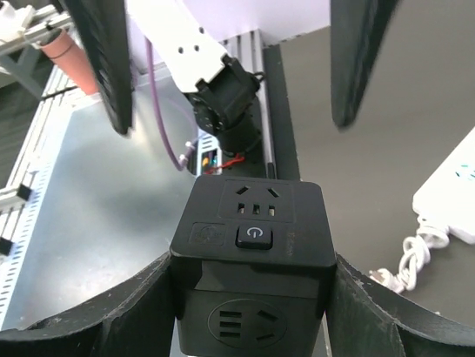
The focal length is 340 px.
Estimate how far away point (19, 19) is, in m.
1.070
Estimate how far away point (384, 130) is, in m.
0.483
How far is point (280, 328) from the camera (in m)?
0.134
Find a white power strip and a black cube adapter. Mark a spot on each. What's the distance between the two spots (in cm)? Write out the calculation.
White power strip: at (459, 202), depth ≈ 36.8 cm
Black cube adapter: at (253, 256), depth ≈ 11.7 cm
Difference across the image ≈ 22.0 cm
Depth difference = 36.8 - 11.7 = 25.1 cm
Total distance = sqrt(difference across the image^2 + depth difference^2) = sqrt(22.0^2 + 25.1^2) = 33.4 cm
